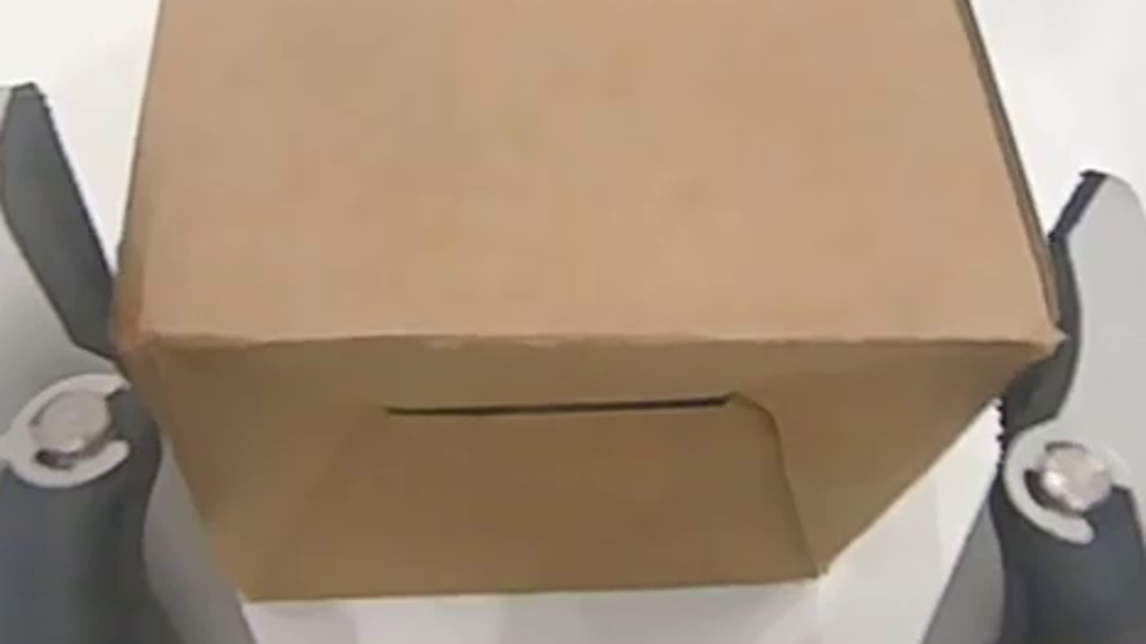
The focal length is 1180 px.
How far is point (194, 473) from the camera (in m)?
0.116
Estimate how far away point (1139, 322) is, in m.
0.103
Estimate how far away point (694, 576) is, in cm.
15.8
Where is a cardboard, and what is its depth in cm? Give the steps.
Pixel: (584, 214)
Edge pixels: (143, 115), (1020, 169)
Span in the image = sqrt((1020 - 143)^2 + (169 - 115)^2) = 879 px
Actual span ≈ 7.9 cm
Depth = focal length * actual span / span in the image = 1180 * 7.9 / 879 = 10.6 cm
